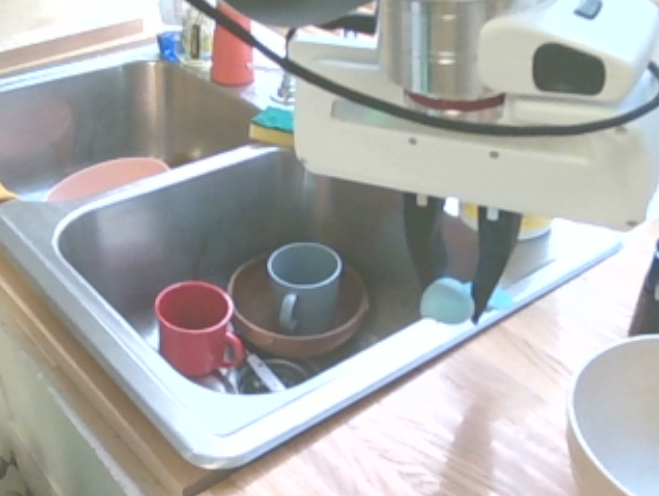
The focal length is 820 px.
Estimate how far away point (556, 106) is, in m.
0.380
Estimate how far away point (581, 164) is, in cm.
40.3
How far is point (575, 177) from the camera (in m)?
0.409
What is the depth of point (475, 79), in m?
0.379
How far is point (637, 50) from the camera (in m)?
0.352
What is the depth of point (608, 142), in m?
0.387
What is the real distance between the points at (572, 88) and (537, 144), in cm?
4.7
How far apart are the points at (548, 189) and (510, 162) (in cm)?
2.4
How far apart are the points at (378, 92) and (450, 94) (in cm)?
5.1
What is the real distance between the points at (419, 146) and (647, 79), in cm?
11.7
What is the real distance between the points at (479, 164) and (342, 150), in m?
0.083
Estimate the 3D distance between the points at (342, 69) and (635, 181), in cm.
15.9
